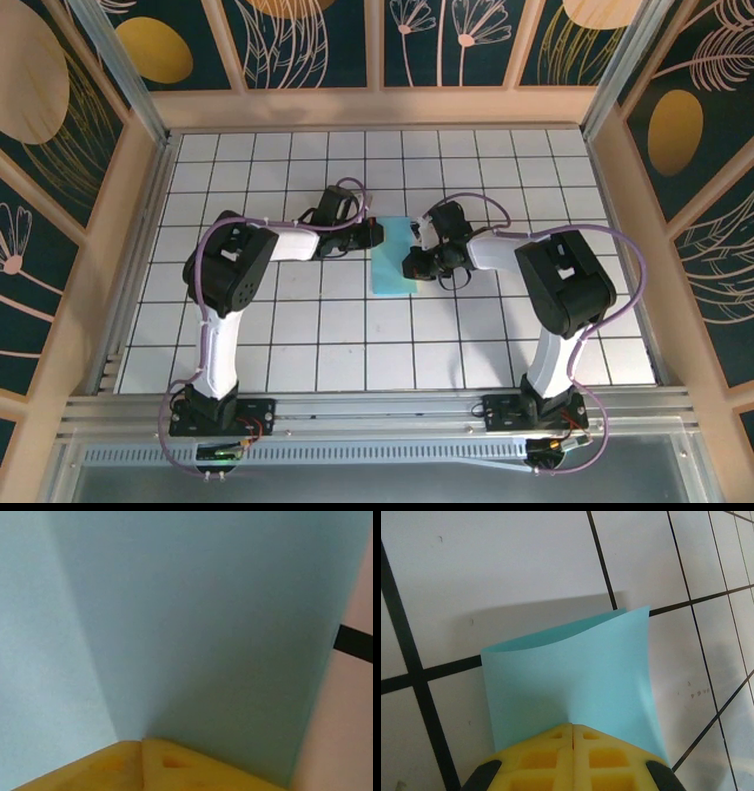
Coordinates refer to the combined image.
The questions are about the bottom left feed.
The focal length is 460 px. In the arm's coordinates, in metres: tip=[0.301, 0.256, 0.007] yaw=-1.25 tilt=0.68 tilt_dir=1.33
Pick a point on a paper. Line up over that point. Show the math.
Paper: at (168, 520)
Going straight down, the gripper lands at: (146, 762)
Error right in the image ≈ 0.007 m
Error up in the image ≈ 0.048 m
Image right, in the arm's axes = (cos(yaw), sin(yaw)) = (cos(-1.25), sin(-1.25)) = (0.315, -0.949)
Image up, in the arm's axes = (-sin(yaw), cos(yaw)) = (0.949, 0.315)
Move = error right · image right + error up · image up = 0.007 · (0.315, -0.949) + 0.048 · (0.949, 0.315) = (0.048, 0.008) m
New position = tip + move = (0.301, 0.256) + (0.048, 0.008) = (0.349, 0.264) m
Distance to move = √(0.048² + 0.008²) = 0.049 m
Already lined up (within 0.02 m)? 0.049 ≥ 0.02, so no
